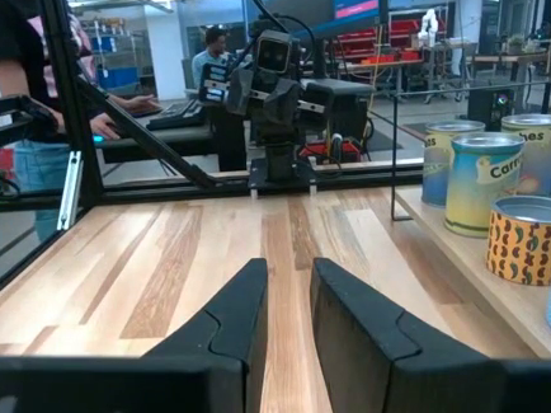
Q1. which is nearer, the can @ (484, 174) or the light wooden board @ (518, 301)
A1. light wooden board

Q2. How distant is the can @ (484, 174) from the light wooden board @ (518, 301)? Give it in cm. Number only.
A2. 14.2

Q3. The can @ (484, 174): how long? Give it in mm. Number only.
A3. 112

